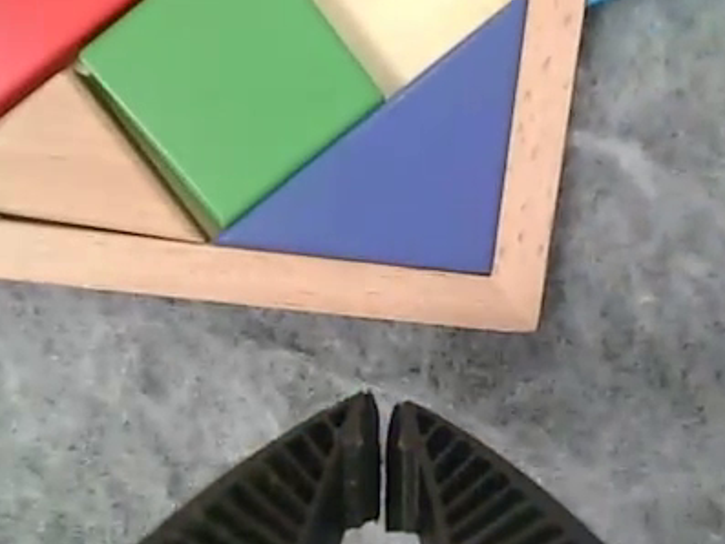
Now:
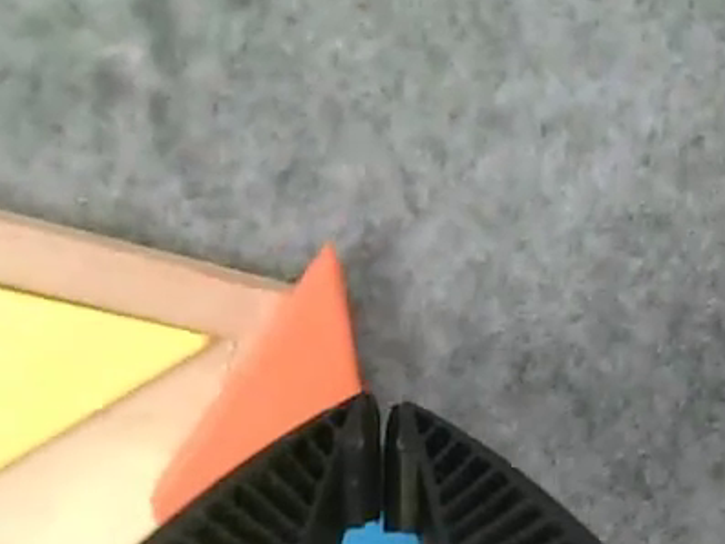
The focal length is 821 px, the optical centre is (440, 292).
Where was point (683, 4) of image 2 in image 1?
out of view
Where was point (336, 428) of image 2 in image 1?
on the gripper
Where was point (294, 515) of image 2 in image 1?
on the gripper
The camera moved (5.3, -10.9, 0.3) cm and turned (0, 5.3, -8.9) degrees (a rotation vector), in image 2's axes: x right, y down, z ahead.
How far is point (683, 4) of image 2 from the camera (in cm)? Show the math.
Same point in image 1: out of view, so can't triangulate
Depth by eye ~ 14.8 cm
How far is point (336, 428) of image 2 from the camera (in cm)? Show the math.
Same point in image 1: it moves with the camera, so can't triangulate
Depth by eye ~ 12.6 cm
